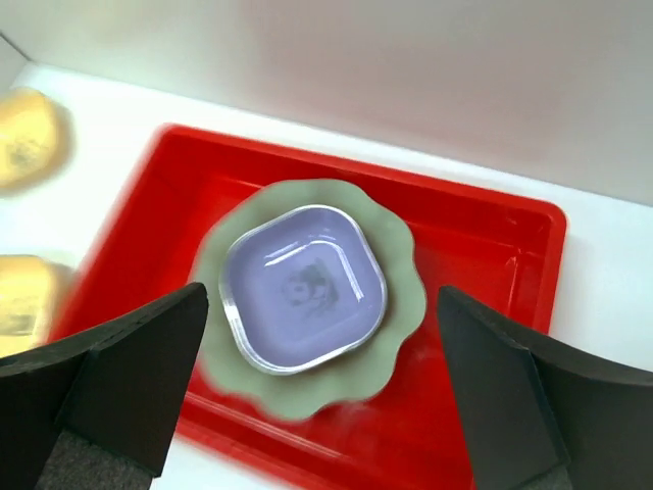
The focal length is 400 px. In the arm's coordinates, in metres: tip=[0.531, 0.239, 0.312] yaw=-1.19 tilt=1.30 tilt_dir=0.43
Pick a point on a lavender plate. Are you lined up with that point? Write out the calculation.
Lavender plate: pixel (302, 283)
Where the gripper would land if lowered straight down: (372, 368)
Gap right in the image ≈ -0.069 m
Gap up in the image ≈ 0.086 m
Image right, in the arm's axes = (cos(yaw), sin(yaw)) = (cos(-1.19), sin(-1.19)) = (0.372, -0.928)
Image up, in the arm's axes = (-sin(yaw), cos(yaw)) = (0.928, 0.372)
Move = gap right × image right + gap up × image up = -0.069 × (0.372, -0.928) + 0.086 × (0.928, 0.372) = (0.054, 0.096) m
New position = tip + move = (0.531, 0.239) + (0.054, 0.096) = (0.585, 0.335) m
Distance to move = √(0.054² + 0.096²) = 0.110 m
Lined up (within 0.02 m)? 0.110 ≥ 0.02, so no
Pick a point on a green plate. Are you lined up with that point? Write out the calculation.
Green plate: pixel (357, 375)
Where the gripper would land if lowered straight down: (372, 368)
Gap right in the image ≈ -0.013 m
Gap up in the image ≈ -0.006 m
Image right, in the arm's axes = (cos(yaw), sin(yaw)) = (cos(-1.19), sin(-1.19)) = (0.372, -0.928)
Image up, in the arm's axes = (-sin(yaw), cos(yaw)) = (0.928, 0.372)
Move = gap right × image right + gap up × image up = -0.013 × (0.372, -0.928) + (-0.006) × (0.928, 0.372) = (-0.010, 0.010) m
New position = tip + move = (0.531, 0.239) + (-0.010, 0.010) = (0.521, 0.249) m
Distance to move = √((-0.010)² + 0.010²) = 0.014 m
Lined up (within 0.02 m)? 0.014 < 0.02, so yes
